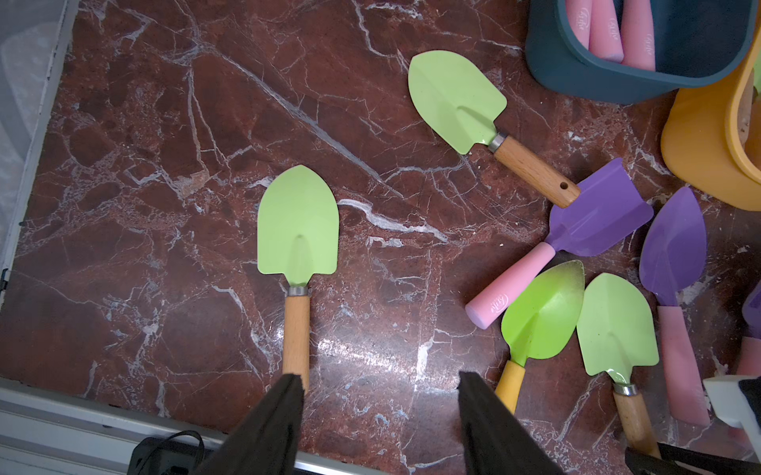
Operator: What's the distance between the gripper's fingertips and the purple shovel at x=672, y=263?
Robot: 357 millimetres
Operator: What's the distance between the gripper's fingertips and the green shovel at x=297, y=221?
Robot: 185 millimetres
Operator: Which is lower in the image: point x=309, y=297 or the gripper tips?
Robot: the gripper tips
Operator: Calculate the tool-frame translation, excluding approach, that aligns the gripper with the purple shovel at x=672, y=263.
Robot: 307 millimetres to the right, 60 millimetres down
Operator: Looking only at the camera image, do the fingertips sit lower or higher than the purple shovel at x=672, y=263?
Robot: lower
